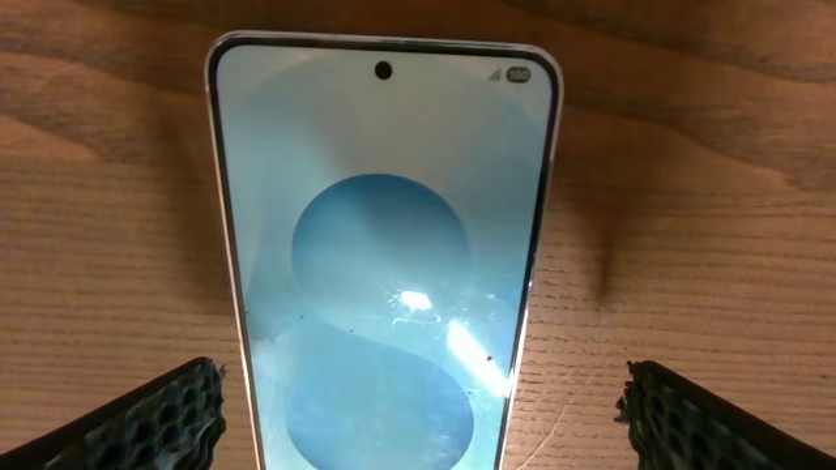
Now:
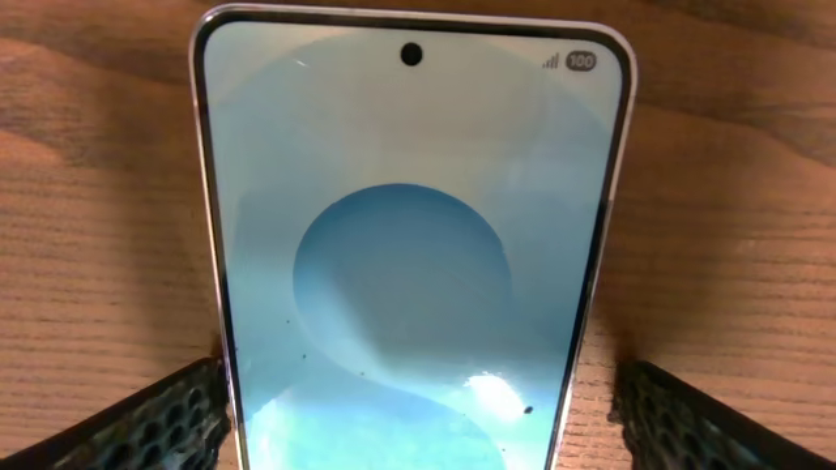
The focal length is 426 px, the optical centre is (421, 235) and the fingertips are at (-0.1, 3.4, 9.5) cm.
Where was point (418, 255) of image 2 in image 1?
[394, 232]
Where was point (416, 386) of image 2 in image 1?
[395, 341]
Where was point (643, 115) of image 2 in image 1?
[574, 116]
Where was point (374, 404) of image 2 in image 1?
[360, 356]
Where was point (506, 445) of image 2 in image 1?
[471, 389]
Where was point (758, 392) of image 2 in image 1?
[682, 344]
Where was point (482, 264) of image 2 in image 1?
[446, 239]
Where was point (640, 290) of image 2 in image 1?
[581, 259]
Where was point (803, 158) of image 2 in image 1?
[706, 150]
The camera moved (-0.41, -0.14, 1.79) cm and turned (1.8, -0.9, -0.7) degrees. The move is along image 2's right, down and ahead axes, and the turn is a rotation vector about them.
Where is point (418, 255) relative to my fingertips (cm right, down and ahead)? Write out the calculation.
Match in image 1: (394, 232)
Lens distortion: small
Without the rotation = (394, 232) rotated by (-1.8, 0.9, 0.7) degrees = (401, 245)
Parallax in x = 401 − 418 = -17 px
Pixels from centre = 401 − 421 = -20 px
Depth = (focal length × move right − pixels from centre × move ahead) / parallax = (426 × (-0.41) − (-20) × 1.79) / (-17) = (-174.66 − (-35.8)) / (-17) = -138.86 / (-17) = 8.2 cm
Right of the camera = (x − centre x) × depth / focal length = (418 − 421) × 8.2 / 426 = -0.1 cm
Down from the camera = (y − centre y) × depth / focal length = (255 − 235) × 8.2 / 426 = 0.4 cm
From the fingertips = (right, down, depth) − fingertips = (-0.1, 0.4, 8.2) − (-0.1, 3.4, 9.5) = (0.0, -3.0, -1.3) cm
Between the fingers? no
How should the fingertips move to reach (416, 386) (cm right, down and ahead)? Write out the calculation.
Match in image 1: (395, 341)
Lens distortion: small
Without the rotation = (395, 341) rotated by (-1.8, 0.9, 0.7) degrees = (400, 355)
Parallax in y = 355 − 386 = -31 px
Pixels from centre = 355 − 235 = 120 px
Depth = (focal length × move down − pixels from centre × move ahead) / parallax = (426 × (-0.14) − 120 × 1.79) / (-31) = (-59.64 − 214.8) / (-31) = -274.44 / (-31) = 8.9 cm
Right of the camera = (x − centre x) × depth / focal length = (416 − 421) × 8.9 / 426 = -0.1 cm
Down from the camera = (y − centre y) × depth / focal length = (386 − 235) × 8.9 / 426 = 3.2 cm
From the fingertips = (right, down, depth) − fingertips = (-0.1, 3.2, 8.9) − (-0.1, 3.4, 9.5) = (0.0, -0.2, -0.6) cm
Between the fingers? yes
